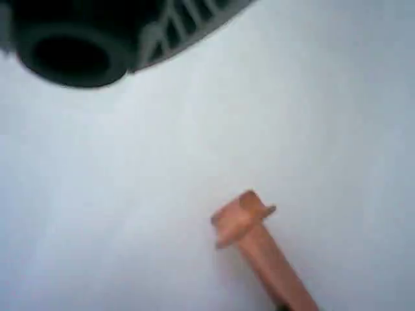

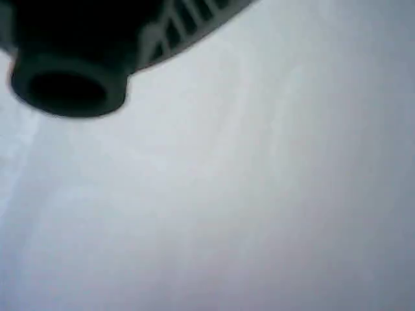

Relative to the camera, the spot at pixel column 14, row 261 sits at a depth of 25.1 centimetres.
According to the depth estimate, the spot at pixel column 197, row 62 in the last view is 23.9 centimetres from the camera.
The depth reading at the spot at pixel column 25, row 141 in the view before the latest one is 21.9 centimetres.
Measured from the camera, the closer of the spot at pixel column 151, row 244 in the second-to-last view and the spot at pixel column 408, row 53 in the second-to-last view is the spot at pixel column 408, row 53 in the second-to-last view.
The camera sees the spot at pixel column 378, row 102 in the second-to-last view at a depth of 20.5 centimetres.
